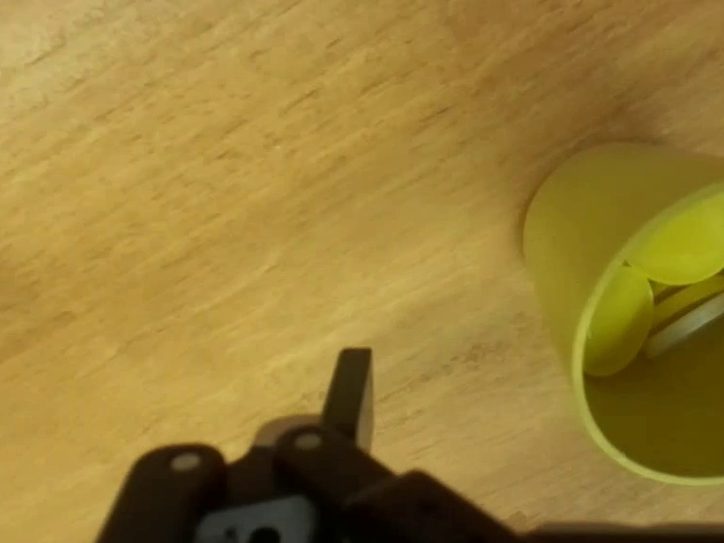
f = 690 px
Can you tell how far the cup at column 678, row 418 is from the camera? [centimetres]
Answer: 17.2 centimetres
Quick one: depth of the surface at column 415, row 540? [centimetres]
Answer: 8.4 centimetres
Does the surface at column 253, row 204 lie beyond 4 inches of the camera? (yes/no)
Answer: Yes
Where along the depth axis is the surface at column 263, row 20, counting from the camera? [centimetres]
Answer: 19.5 centimetres
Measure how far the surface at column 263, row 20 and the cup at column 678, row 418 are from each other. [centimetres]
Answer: 15.6 centimetres
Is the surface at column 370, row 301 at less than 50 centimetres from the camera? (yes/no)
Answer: Yes
